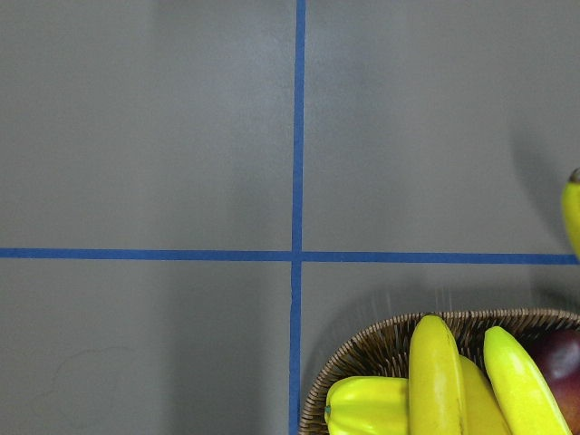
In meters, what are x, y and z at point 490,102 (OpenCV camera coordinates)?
(0.204, -0.115, 0.424)

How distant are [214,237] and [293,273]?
3.37 inches

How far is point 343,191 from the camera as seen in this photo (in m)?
0.41

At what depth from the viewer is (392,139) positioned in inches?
16.63

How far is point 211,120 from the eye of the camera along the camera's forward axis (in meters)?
0.44

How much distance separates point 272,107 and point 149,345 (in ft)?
0.87

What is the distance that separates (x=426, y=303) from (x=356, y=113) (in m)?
0.20

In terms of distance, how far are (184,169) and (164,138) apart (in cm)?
4.1

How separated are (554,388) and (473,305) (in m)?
0.10

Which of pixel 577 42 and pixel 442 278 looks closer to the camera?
pixel 442 278

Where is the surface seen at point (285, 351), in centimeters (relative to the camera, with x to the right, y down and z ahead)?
(-0.4, 12.6, 39.1)

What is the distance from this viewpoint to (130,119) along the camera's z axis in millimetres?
441

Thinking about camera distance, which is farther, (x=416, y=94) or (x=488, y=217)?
(x=416, y=94)

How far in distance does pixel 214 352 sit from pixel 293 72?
0.964 ft

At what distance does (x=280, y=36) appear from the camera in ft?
1.47

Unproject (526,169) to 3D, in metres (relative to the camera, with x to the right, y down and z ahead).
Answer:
(0.232, -0.046, 0.410)

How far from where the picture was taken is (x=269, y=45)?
17.65 inches

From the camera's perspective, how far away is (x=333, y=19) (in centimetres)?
45.0

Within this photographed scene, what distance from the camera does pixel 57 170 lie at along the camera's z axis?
435 mm

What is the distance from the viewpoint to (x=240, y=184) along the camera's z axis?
422 mm

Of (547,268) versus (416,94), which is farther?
(416,94)
